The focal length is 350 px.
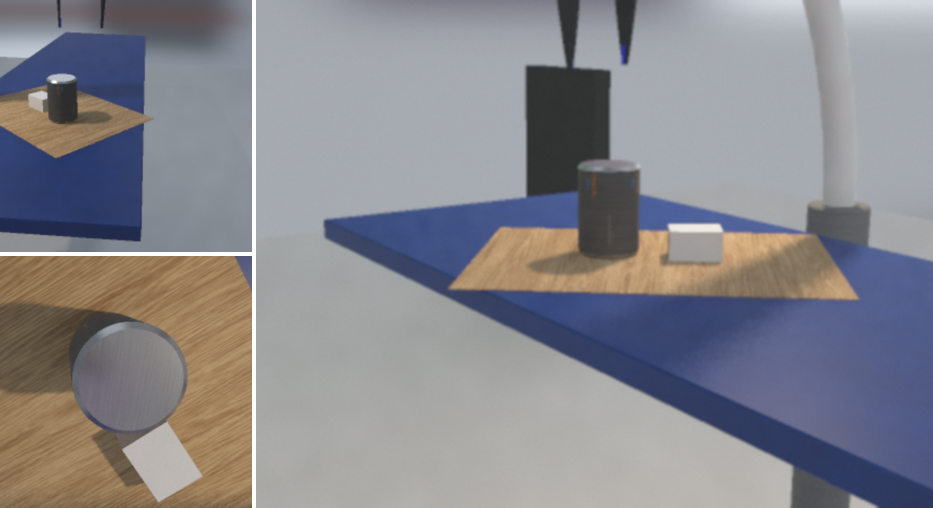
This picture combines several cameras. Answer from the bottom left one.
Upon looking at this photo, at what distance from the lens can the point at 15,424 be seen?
0.329m

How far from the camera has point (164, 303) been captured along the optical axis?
32.6 cm

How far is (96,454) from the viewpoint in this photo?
0.351 metres

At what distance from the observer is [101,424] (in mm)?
228

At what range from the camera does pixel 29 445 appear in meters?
0.337

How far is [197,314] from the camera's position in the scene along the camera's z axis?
13.15 inches

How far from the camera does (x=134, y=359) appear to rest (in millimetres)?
220

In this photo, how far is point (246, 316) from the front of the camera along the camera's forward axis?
0.343 meters
